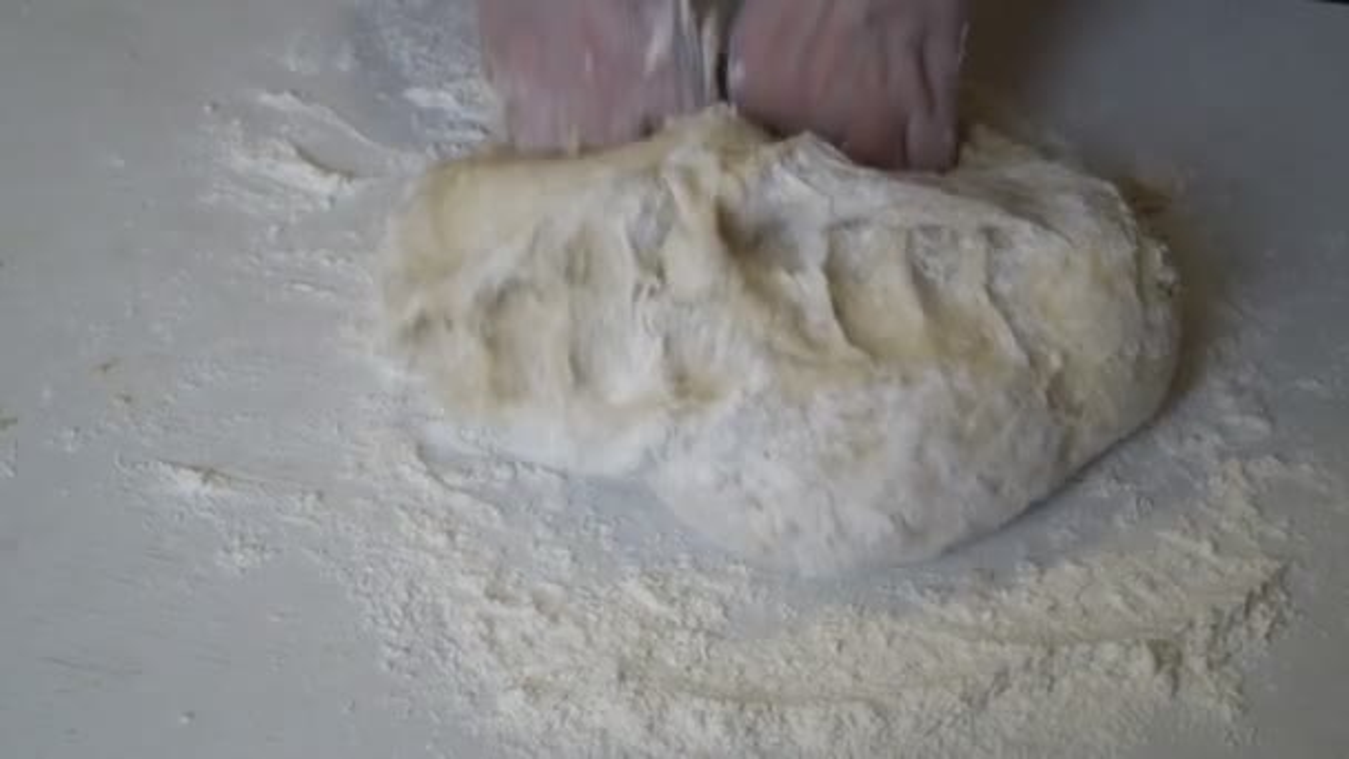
Operator: what depth is the kneaded dough at (790, 329) at
Reply in plain English.
Robot: The kneaded dough at (790, 329) is at a depth of 1046 mm.
Operator: I need the actual distance from the kneaded dough at (790, 329) to the point at (271, 47), not the on-screen one. Reply in plain English.
Robot: The direct distance between the kneaded dough at (790, 329) and the point at (271, 47) works out to 386 mm.
Operator: Does the gap between the lens and the point at (1057, 533) exceed 600 mm?
Robot: yes
Operator: What distance is the point at (271, 47) from the camera at? Reply in plain English.
Robot: From the lens, the point at (271, 47) is about 1312 mm away.
Operator: The point at (1057, 533) and the point at (245, 143): distance? Reply in plain English.
Robot: The vector from the point at (1057, 533) to the point at (245, 143) has a length of 426 mm.
